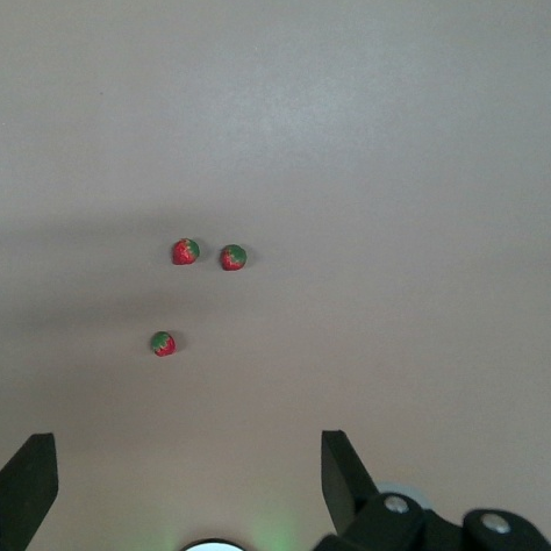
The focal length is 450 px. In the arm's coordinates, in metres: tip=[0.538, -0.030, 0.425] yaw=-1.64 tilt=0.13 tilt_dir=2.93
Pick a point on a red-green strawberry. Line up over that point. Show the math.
Red-green strawberry: at (233, 253)
Spot straight below the gripper: (213, 239)
Error right in the picture: about 0.025 m
Error up in the picture: about -0.015 m
Picture right, in the arm's axes = (cos(yaw), sin(yaw)) = (cos(-1.64), sin(-1.64)) = (-0.069, -0.998)
Picture up, in the arm's axes = (-sin(yaw), cos(yaw)) = (0.998, -0.069)
Move = error right * picture right + error up * picture up = 0.025 * (-0.069, -0.998) + (-0.015) * (0.998, -0.069) = (-0.017, -0.024) m
Goal = tip + move = (0.538, -0.030) + (-0.017, -0.024) = (0.521, -0.054) m
Length of the move = sqrt((-0.017)^2 + (-0.024)^2) = 0.029 m
Lined up already (within 0.02 m)? 0.029 >= 0.02, so no
